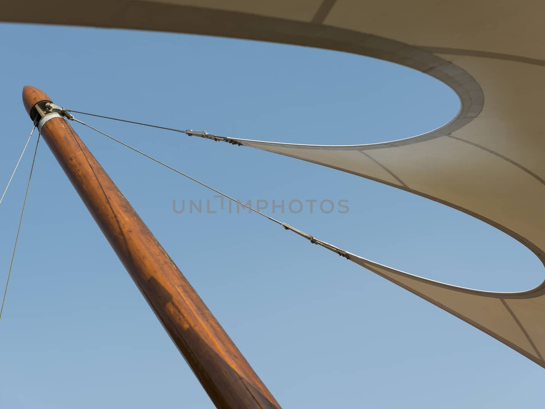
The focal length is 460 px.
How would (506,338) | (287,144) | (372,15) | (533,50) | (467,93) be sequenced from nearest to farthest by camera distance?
(372,15)
(533,50)
(467,93)
(287,144)
(506,338)

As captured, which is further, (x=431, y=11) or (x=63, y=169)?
(x=63, y=169)

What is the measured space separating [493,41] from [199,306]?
115 inches

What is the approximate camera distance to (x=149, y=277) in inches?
149

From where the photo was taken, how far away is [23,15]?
1737 mm

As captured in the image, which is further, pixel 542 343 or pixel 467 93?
pixel 542 343

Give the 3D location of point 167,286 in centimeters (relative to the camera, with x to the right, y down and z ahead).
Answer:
(-85, 66, 372)

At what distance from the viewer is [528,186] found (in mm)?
5566

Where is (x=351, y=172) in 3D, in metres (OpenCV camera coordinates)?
(1.26, -0.51, 7.39)

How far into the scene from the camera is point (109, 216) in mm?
4166

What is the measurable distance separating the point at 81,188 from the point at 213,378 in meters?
2.32

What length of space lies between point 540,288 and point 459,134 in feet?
10.4

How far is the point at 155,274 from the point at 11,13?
2.45 m

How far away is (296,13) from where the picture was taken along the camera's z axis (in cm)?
223

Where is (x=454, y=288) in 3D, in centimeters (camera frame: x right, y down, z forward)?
(292, 135, 752)

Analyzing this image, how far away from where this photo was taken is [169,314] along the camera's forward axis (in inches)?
143

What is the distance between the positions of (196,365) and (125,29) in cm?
243

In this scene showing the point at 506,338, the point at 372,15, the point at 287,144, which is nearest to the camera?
the point at 372,15

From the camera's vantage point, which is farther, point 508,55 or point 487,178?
point 487,178

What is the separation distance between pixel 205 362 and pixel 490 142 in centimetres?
378

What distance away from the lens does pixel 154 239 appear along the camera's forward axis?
412 centimetres

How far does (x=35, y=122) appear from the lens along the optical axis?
5.36 m

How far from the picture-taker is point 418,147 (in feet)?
18.7
